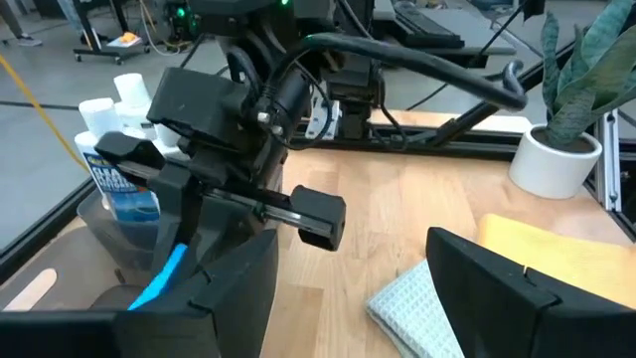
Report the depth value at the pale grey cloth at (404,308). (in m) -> 0.301 m
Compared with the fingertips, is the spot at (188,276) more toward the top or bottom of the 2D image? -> bottom
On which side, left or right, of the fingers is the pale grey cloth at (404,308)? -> right
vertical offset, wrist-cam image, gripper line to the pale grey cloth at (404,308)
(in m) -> down 0.159 m
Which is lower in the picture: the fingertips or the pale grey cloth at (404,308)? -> the pale grey cloth at (404,308)
